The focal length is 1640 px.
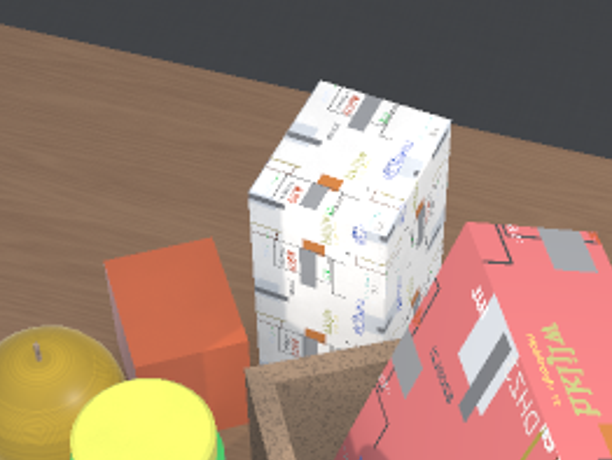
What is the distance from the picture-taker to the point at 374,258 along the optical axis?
0.709 m

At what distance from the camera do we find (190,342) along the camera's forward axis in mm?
741

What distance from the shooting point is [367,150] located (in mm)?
729

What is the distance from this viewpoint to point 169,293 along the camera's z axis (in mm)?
761

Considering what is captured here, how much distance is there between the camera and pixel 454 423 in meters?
0.626

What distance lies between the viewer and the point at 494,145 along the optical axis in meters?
0.910
